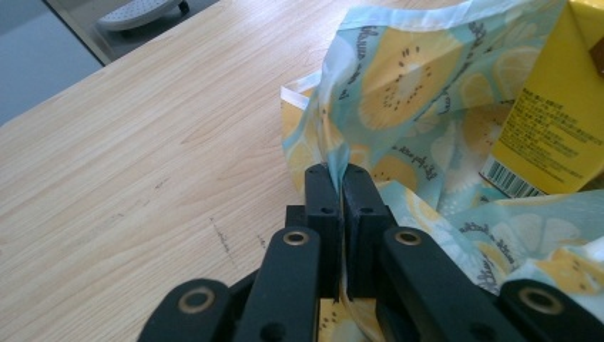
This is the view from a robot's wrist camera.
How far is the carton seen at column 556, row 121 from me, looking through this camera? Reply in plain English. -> The distance from the camera to the carton seen at column 556, row 121 is 12.6 centimetres.
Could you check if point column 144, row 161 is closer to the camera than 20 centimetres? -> No.
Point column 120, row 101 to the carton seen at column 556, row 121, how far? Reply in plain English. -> Going straight from point column 120, row 101 to the carton seen at column 556, row 121 covers 34.0 centimetres.
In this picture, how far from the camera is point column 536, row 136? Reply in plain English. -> Seen from the camera, point column 536, row 136 lies at a depth of 13.8 centimetres.
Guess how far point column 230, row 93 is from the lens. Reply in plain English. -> From where the picture was taken, point column 230, row 93 is about 27.5 centimetres away.
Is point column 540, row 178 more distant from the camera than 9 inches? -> No.
